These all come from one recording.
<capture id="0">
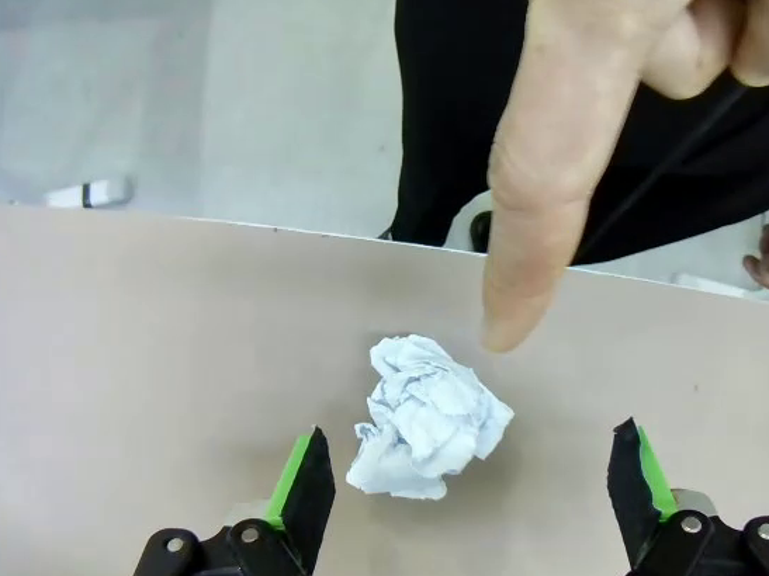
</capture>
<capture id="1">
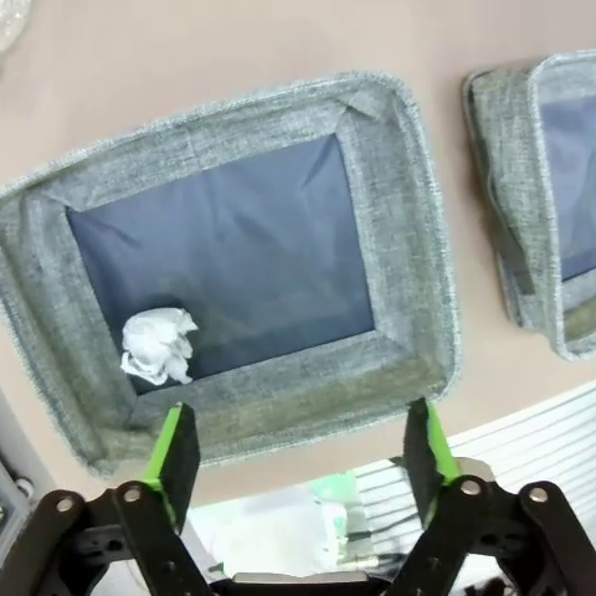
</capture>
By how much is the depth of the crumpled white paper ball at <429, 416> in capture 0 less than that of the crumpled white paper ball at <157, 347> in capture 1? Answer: 16.1 cm.
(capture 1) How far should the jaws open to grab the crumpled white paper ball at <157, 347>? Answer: 5.4 cm.
